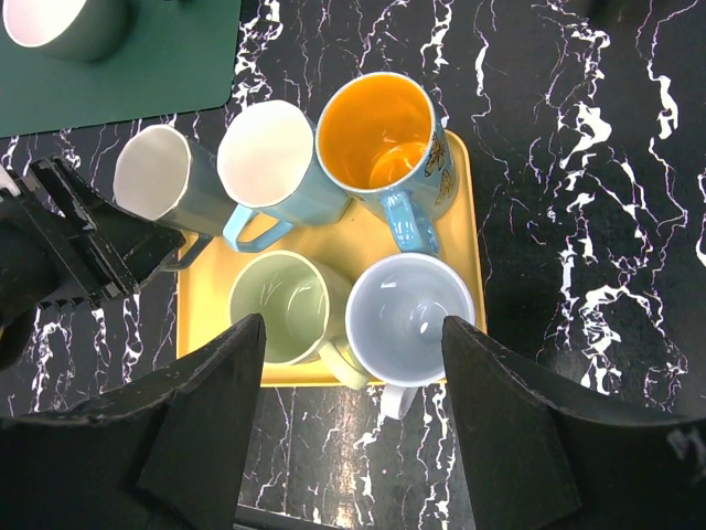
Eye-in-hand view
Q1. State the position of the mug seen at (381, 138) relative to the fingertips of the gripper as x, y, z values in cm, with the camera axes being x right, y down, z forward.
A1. 2.2, -13.1, 21.7

